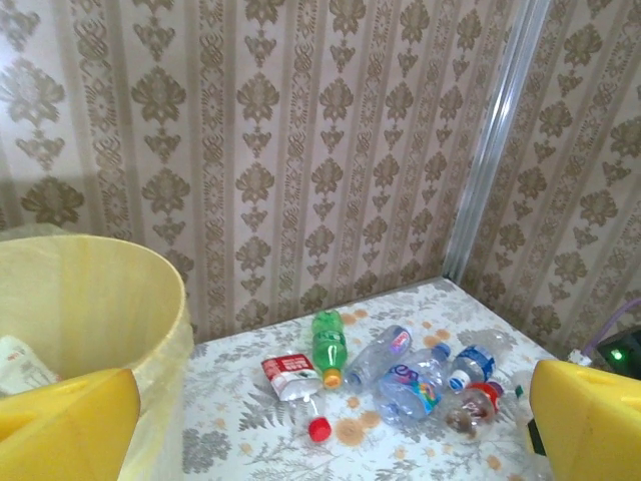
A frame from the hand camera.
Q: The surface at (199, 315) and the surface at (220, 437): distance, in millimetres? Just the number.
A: 226
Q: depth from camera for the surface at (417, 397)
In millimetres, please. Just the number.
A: 596
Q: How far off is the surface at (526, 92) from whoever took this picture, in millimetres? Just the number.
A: 819
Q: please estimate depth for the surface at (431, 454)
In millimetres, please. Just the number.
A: 568
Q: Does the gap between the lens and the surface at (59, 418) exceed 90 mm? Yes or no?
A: no
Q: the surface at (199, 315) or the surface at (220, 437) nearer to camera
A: surface at (220, 437)
